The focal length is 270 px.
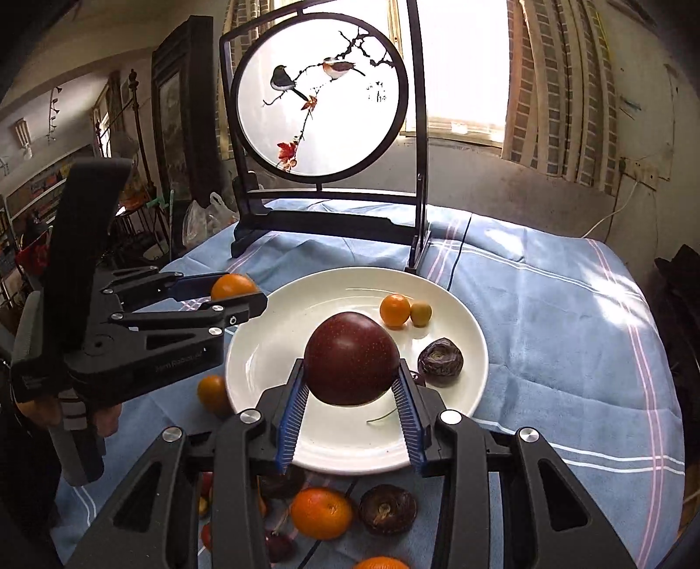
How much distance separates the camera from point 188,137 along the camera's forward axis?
1097mm

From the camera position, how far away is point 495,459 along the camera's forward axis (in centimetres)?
6.1

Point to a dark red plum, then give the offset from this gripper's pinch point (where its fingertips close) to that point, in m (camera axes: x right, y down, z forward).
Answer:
[351, 358], offset (-0.001, -0.014, -0.030)

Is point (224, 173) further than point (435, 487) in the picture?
Yes

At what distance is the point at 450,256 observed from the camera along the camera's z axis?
0.425 meters

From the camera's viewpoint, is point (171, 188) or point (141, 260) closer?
point (171, 188)

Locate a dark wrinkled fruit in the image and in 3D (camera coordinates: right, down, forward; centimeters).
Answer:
[387,508], at (2.5, 14.4, 14.2)

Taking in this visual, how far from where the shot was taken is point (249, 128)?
37.3cm

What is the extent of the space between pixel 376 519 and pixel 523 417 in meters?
0.162

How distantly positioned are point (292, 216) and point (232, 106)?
0.243m

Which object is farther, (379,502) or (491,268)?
(491,268)

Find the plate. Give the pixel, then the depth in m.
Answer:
(263,350), 0.279 m

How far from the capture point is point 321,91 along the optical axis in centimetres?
31.1

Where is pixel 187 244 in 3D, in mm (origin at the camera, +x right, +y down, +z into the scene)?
(-785, -255, 1094)

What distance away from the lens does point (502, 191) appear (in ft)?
2.788

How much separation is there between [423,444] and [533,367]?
0.817 feet

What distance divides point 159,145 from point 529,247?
2.101 meters

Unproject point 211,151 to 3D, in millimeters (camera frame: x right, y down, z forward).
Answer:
(-811, -849, 1236)

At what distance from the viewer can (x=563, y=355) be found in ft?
0.792

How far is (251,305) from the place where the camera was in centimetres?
17.7
